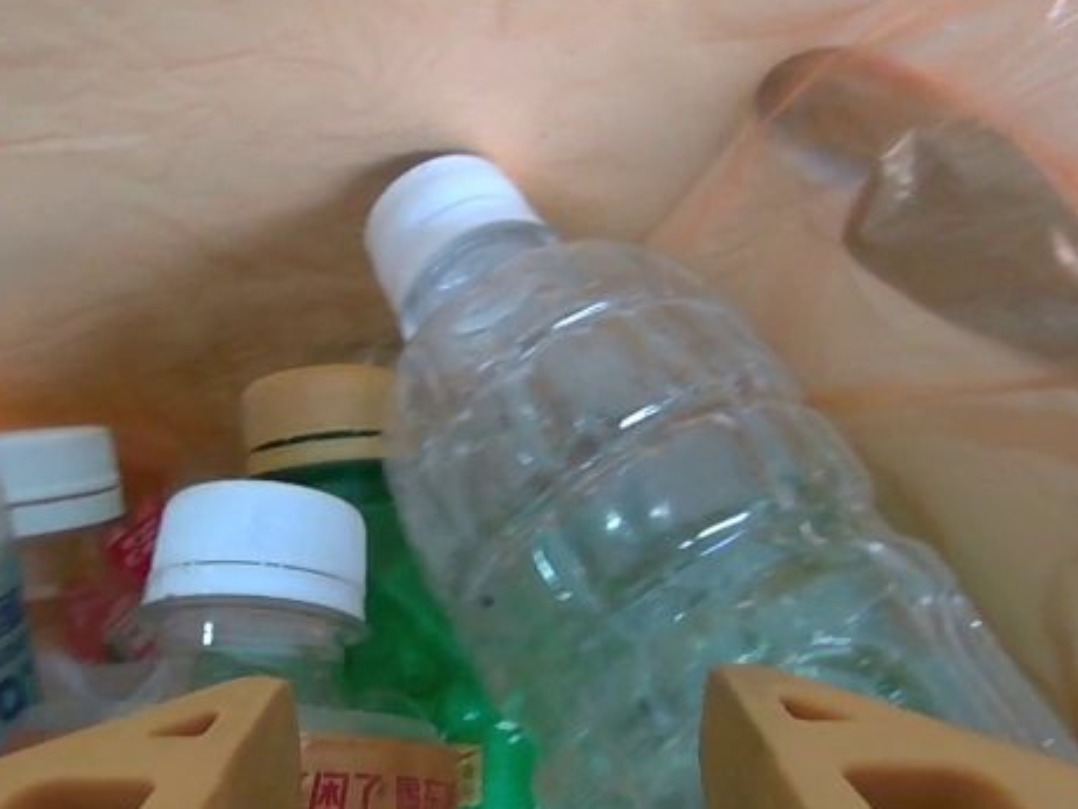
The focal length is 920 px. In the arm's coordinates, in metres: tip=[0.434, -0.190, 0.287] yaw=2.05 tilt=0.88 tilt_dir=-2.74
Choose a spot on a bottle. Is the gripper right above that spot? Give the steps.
Bottle: at (631, 512)
Where the gripper would land: (465, 734)
Error right in the picture ≈ 0.016 m
Error up in the picture ≈ 0.022 m
Picture right, in the arm's axes = (cos(yaw), sin(yaw)) = (cos(2.05), sin(2.05)) = (-0.461, 0.887)
Picture up, in the arm's axes = (-sin(yaw), cos(yaw)) = (-0.887, -0.461)
Move = error right * picture right + error up * picture up = 0.016 * (-0.461, 0.887) + 0.022 * (-0.887, -0.461) = (-0.027, 0.004) m
Target = tip + move = (0.434, -0.190) + (-0.027, 0.004) = (0.407, -0.186) m
Distance to move = sqrt((-0.027)^2 + 0.004^2) = 0.027 m
Lined up (within 0.02 m)? 0.027 >= 0.02, so no
